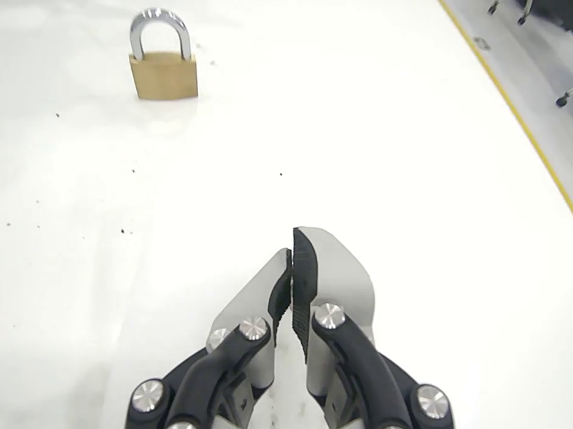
Measured side to side, is the tan padlock at (162, 76) larger than 30mm? Yes
